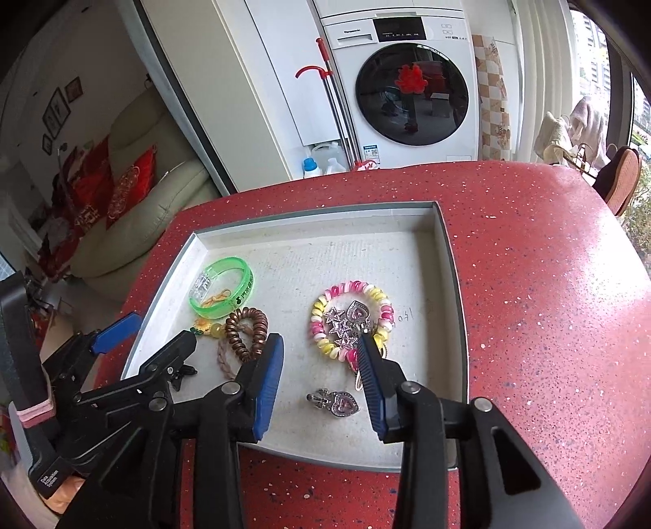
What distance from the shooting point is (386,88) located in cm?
78.9

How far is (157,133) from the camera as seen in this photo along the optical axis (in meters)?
1.01

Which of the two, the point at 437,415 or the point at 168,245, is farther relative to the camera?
the point at 168,245

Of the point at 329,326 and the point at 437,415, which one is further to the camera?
the point at 329,326

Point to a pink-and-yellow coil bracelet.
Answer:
(352, 322)

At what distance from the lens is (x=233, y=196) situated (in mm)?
403

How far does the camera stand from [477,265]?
0.629 ft

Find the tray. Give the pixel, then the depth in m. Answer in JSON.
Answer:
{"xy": [452, 293], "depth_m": 0.157}

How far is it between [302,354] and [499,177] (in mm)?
326

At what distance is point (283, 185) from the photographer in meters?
0.37

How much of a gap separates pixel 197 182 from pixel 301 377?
99.7 cm

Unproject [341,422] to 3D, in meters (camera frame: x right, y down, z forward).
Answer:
(0.016, 0.097, 0.149)

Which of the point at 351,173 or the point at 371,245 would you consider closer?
the point at 371,245

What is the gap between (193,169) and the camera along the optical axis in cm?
90.0

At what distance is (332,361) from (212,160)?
3.365ft

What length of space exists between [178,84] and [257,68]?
0.31m

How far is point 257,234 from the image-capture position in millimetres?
281

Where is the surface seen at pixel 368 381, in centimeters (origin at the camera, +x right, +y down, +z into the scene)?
(2.0, 4.1, 9.2)

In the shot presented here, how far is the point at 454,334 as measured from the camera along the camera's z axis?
5.70 inches

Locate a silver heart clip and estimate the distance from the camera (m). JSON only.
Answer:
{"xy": [336, 402], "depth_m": 0.154}
